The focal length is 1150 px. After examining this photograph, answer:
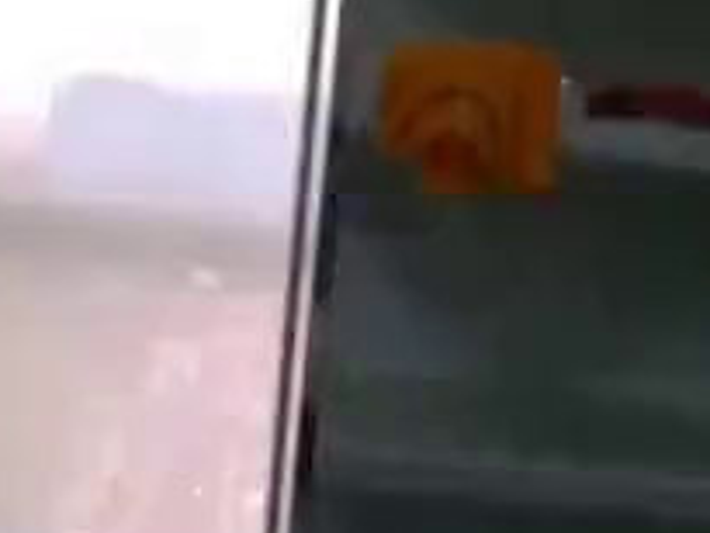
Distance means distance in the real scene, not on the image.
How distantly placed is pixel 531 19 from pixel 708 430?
1.949 ft

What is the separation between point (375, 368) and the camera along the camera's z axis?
5.093 ft

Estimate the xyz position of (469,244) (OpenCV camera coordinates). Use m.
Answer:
(0.152, -0.028, 1.552)

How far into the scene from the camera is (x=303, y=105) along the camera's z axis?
171.3cm

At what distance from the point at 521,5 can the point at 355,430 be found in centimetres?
65.7

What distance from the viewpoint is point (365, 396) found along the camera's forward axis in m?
1.436

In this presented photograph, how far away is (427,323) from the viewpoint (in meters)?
1.554

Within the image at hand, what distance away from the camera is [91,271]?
5.702 ft

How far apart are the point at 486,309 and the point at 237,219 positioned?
0.413 meters

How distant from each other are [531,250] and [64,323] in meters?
0.718

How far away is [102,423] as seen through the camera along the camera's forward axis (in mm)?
1752

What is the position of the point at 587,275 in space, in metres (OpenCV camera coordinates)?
(0.313, 0.014, 1.566)

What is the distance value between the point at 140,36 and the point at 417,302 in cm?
58.4

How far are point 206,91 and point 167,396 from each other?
0.465 m

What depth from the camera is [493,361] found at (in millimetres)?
1564

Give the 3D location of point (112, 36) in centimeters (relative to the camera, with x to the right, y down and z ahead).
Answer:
(-36.2, -34.0, 171.5)

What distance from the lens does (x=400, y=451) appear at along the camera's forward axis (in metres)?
1.204

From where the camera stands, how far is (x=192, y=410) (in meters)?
1.747
